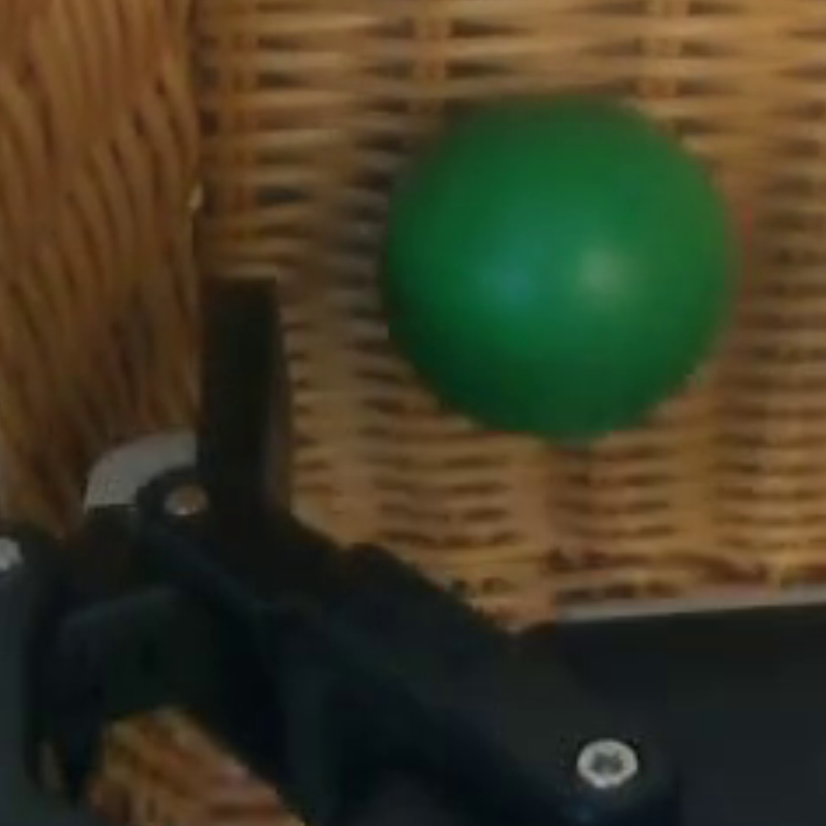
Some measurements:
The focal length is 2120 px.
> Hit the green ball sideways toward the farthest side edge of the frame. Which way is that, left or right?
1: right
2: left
2
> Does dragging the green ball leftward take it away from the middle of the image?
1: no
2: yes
1
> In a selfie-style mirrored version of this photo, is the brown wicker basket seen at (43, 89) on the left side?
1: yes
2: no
2
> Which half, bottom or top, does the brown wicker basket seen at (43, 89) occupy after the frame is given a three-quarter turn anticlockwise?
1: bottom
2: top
2
